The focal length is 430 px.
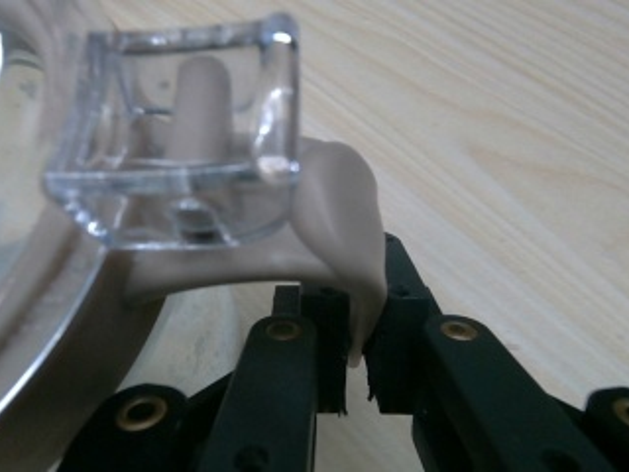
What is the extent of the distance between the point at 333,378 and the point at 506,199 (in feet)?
0.35

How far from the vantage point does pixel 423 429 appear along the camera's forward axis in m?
0.07

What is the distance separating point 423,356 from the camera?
7.1 cm

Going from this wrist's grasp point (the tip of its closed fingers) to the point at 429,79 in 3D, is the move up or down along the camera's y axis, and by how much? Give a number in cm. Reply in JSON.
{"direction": "up", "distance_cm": 7.2}

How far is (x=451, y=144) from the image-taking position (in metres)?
0.16

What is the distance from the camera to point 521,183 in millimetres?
157

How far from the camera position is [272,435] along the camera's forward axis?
50 mm

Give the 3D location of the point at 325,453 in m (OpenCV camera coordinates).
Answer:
(0.003, 0.059, 0.116)

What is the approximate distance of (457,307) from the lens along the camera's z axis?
135 millimetres

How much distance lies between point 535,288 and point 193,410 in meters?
0.12

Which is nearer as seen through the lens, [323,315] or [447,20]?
[323,315]

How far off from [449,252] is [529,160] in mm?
53

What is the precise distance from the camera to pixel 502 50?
18.8 centimetres

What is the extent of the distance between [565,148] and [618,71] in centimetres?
5.5

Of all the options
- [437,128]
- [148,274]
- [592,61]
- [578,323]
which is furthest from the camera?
[592,61]

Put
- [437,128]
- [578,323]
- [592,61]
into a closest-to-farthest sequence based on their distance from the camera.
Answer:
[578,323] → [437,128] → [592,61]

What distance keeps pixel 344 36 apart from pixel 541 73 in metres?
0.09

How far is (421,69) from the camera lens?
0.18 meters

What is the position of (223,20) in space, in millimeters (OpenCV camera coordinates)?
(-41, -96, 189)

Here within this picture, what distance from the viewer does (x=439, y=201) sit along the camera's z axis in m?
0.15

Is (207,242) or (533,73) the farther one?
(533,73)

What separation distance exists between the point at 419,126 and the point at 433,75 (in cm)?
2.9

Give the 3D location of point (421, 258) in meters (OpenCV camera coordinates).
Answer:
(0.035, 0.008, 0.142)

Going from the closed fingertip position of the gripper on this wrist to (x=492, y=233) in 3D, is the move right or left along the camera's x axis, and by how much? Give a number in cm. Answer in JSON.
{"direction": "right", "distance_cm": 5.4}

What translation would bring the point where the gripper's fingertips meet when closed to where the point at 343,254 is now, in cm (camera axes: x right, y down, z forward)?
(-0.3, -0.3, -4.0)

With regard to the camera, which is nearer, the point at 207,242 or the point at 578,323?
the point at 207,242

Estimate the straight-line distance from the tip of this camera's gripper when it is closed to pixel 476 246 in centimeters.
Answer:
5.7
